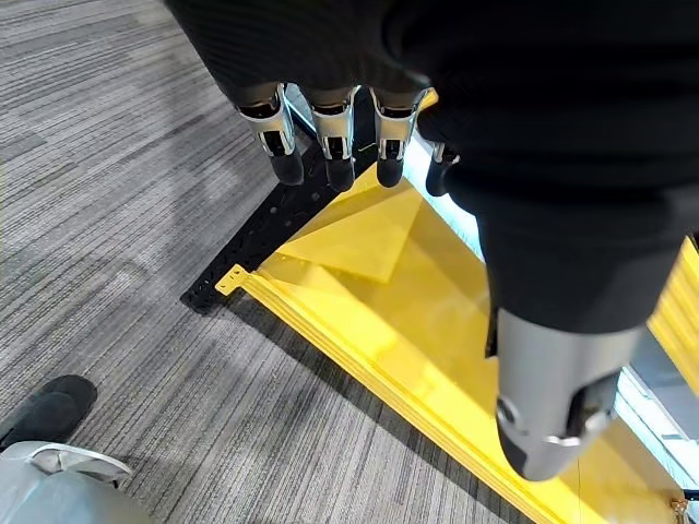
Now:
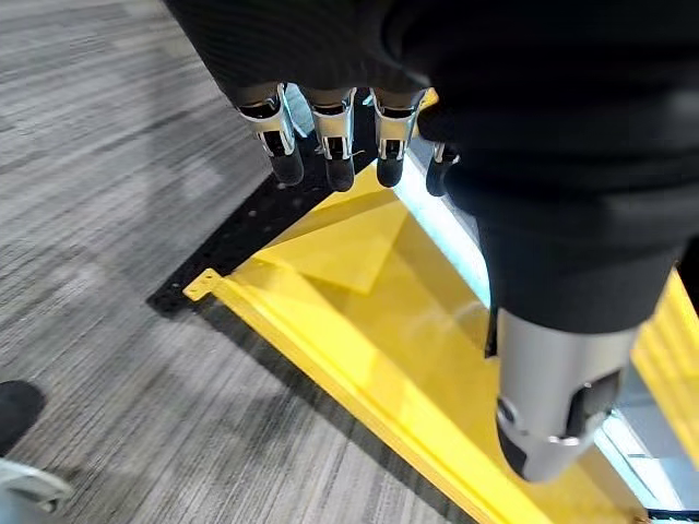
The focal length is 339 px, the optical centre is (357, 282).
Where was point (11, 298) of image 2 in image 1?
[59, 302]
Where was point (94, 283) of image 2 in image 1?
[132, 283]
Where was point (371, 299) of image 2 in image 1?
[392, 288]
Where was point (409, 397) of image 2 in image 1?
[433, 380]
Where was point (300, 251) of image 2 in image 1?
[321, 243]
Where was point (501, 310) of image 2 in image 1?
on the gripper
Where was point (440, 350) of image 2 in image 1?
[463, 333]
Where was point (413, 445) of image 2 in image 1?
[439, 425]
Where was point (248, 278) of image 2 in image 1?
[273, 272]
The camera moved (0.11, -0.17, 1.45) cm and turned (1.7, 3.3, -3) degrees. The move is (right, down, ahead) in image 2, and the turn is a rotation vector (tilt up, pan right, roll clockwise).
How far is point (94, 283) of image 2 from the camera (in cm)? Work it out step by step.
Same point in image 1: (132, 283)
Lens distortion: small
With the camera's turn undone = (132, 283) rotated by (-1.7, -3.3, 3) degrees = (103, 281)
Shift in x = 103 − 94 = 9 px, too small to triangulate
Estimated depth ≈ 47.0 cm
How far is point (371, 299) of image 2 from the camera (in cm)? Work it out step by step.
Same point in image 1: (392, 288)
Lens distortion: small
With the camera's turn undone = (392, 288) rotated by (-1.7, -3.3, 3) degrees = (372, 299)
Shift in x = 372 − 371 = 1 px, too small to triangulate
Estimated depth ≈ 53.9 cm
